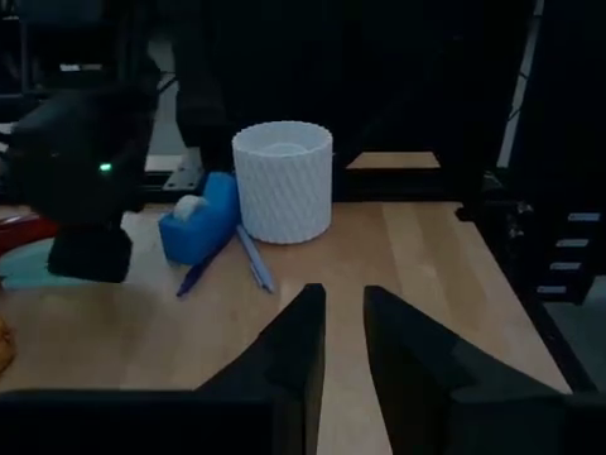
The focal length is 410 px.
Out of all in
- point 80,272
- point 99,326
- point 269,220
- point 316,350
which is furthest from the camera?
point 269,220

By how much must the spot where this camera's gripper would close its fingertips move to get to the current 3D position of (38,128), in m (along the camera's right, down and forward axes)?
(-0.169, -0.079, 0.135)

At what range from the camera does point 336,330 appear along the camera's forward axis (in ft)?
1.298

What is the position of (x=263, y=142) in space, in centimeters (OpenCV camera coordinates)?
(-5.0, -10.8, 52.1)

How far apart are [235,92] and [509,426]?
1.941ft

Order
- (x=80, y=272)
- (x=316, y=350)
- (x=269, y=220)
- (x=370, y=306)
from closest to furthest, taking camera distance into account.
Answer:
(x=316, y=350) < (x=370, y=306) < (x=80, y=272) < (x=269, y=220)

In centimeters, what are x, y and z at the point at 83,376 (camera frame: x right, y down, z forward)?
(-19.3, 13.1, 35.8)

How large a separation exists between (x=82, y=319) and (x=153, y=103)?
0.797ft

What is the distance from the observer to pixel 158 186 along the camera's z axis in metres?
0.633

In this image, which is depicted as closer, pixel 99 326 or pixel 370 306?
pixel 370 306

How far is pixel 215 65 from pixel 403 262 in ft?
1.110

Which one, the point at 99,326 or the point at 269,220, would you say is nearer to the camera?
the point at 99,326

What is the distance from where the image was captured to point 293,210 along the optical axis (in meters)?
0.479

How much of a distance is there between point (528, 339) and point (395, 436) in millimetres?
361

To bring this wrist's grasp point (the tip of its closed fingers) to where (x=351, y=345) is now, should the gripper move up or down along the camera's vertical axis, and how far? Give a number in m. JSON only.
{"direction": "down", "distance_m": 0.090}

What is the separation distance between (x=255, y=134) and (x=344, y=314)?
0.251 meters

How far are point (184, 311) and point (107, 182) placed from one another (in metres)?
0.191

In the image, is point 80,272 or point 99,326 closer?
point 80,272

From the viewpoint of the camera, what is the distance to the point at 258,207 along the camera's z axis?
0.486 metres

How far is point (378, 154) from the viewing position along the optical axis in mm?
664

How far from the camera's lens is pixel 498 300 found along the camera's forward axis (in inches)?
16.73

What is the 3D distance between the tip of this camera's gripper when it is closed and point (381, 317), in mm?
24

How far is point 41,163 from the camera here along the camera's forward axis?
24.9 centimetres

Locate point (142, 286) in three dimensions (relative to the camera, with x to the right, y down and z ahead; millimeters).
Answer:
(-182, 66, 461)

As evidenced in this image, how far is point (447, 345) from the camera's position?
0.232ft

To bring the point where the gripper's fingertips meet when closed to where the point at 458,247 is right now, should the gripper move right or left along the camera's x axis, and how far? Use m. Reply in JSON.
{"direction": "right", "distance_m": 0.184}

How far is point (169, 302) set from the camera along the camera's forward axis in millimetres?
436
